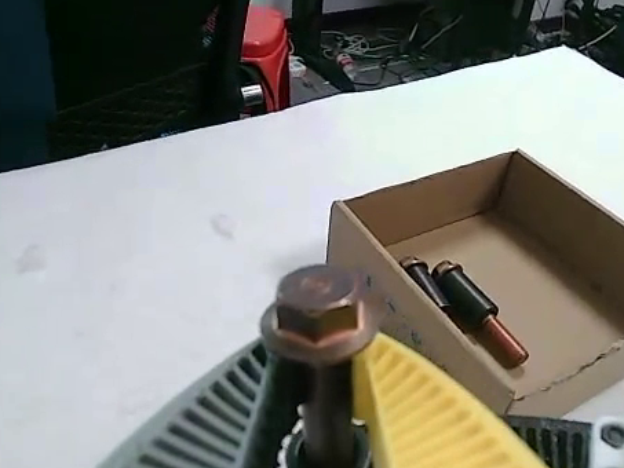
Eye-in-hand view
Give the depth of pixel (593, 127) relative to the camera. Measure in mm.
about 549 mm
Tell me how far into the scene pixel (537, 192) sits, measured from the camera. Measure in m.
about 0.399 m
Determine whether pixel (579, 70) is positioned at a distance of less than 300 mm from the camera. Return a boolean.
false
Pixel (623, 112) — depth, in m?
about 0.577 m
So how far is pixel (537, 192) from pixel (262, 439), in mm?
about 348 mm
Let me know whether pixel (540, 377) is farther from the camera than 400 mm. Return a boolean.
false
